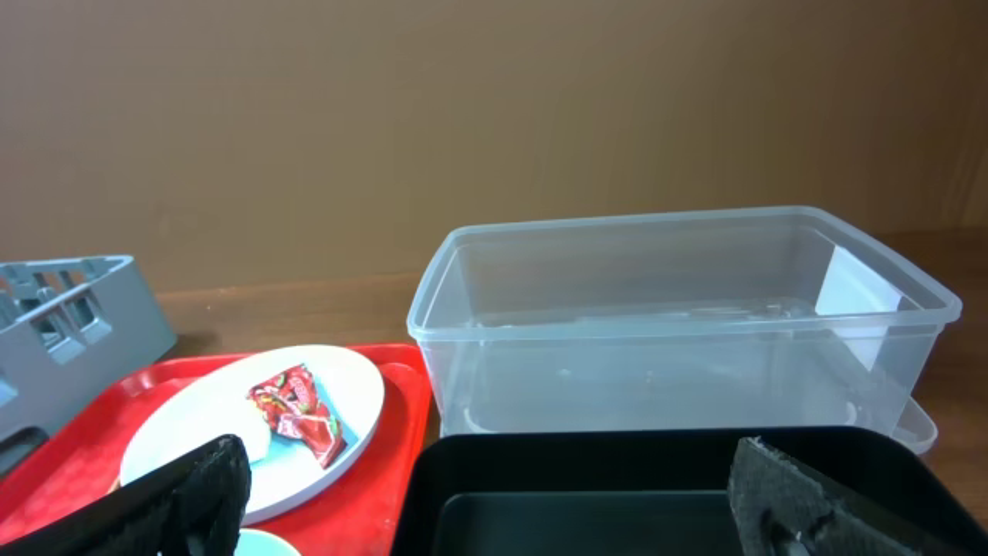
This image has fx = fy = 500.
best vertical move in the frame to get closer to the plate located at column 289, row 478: down
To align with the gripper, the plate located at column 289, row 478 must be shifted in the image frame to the right.
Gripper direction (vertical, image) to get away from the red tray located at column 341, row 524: up.
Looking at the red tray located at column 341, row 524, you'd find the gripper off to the right in this shot.
